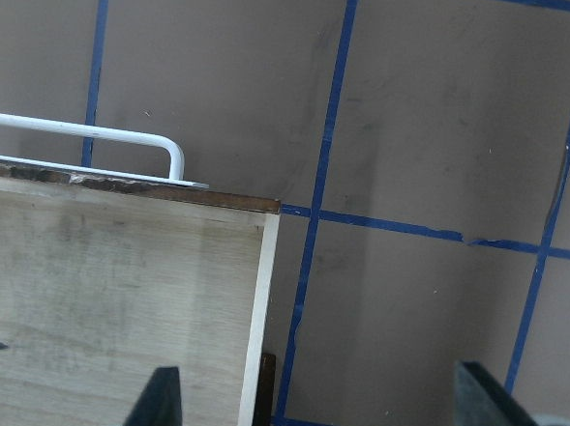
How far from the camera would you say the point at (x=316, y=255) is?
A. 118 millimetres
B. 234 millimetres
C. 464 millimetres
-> C.
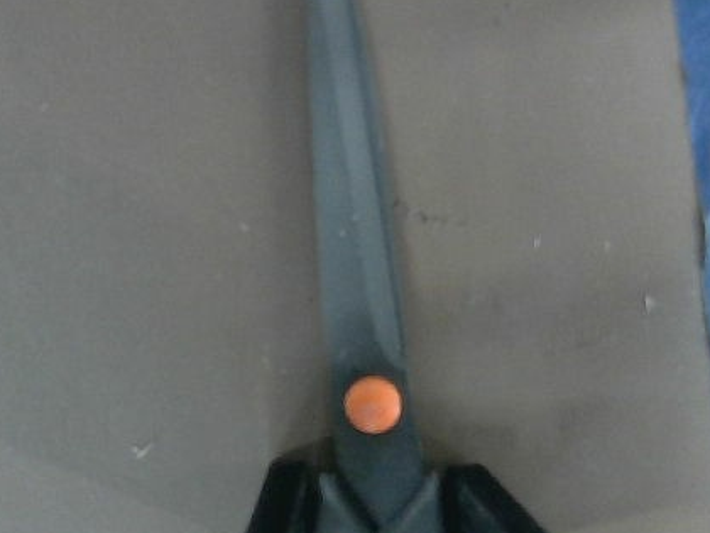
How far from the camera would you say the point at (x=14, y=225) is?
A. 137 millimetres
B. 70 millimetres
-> A.
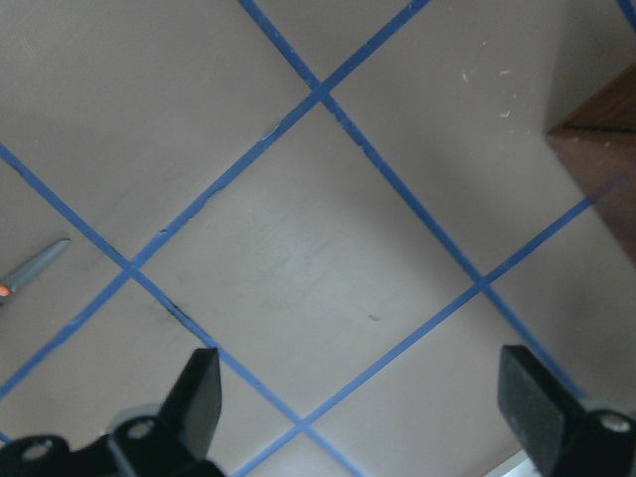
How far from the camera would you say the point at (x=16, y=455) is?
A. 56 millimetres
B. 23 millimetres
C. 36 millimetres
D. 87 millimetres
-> D.
